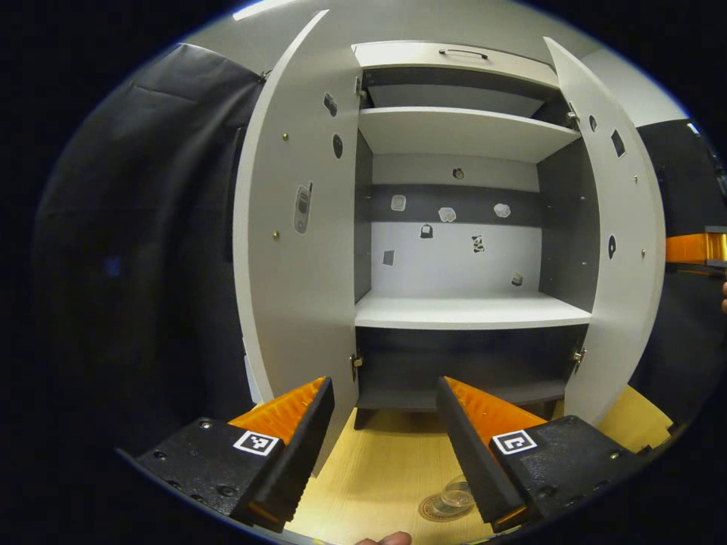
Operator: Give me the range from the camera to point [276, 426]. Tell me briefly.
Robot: Point [276, 426] has a depth from the camera of 85 millimetres.
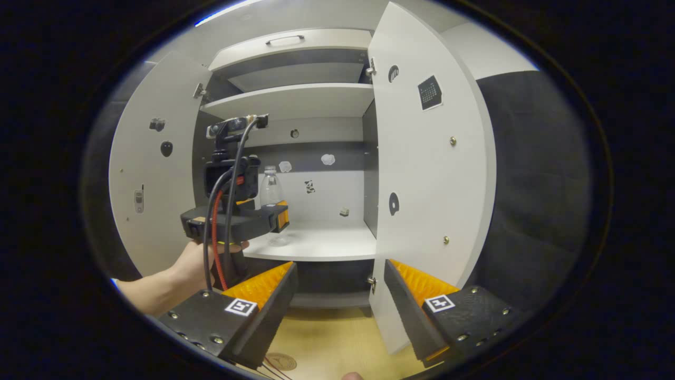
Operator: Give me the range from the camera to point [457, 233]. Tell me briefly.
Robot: Point [457, 233] has a depth from the camera of 117 millimetres.
